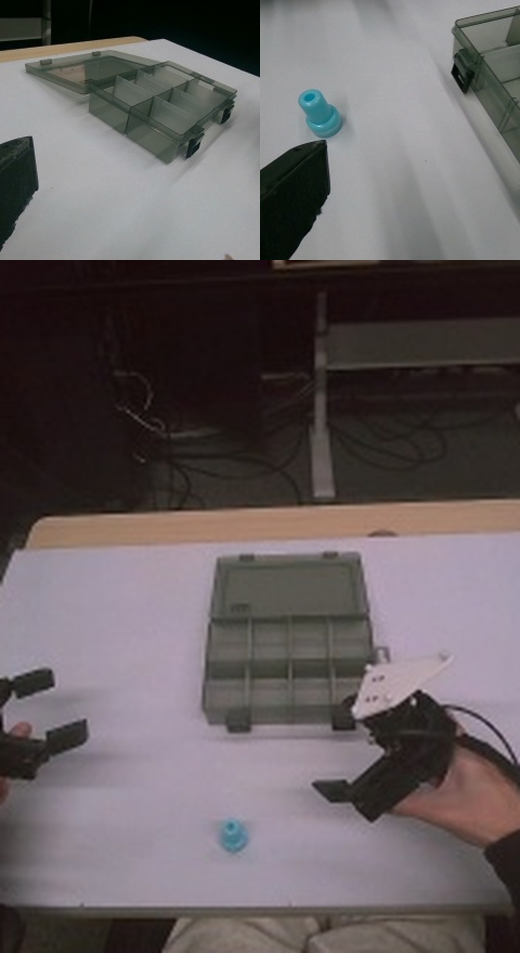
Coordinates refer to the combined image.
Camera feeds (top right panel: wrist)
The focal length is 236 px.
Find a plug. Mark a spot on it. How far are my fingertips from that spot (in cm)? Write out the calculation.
Where the fingertips would meet: pixel (438, 143), depth ≈ 11.2 cm
Plug: pixel (318, 114), depth ≈ 17.7 cm
Ahead = object depth − fingertip depth = 17.7 − 11.2 = 6.5 cm
Right of the fingertips ≈ -8.5 cm
Down from the fingertips ≈ -1.8 cm
Straight-line distance = √(ahead² + right² + down²) = √(6.5² + (-8.5)² + (-1.8)²) = 10.9 cm
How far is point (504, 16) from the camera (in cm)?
21.9
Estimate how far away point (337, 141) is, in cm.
19.4
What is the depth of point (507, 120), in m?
0.174
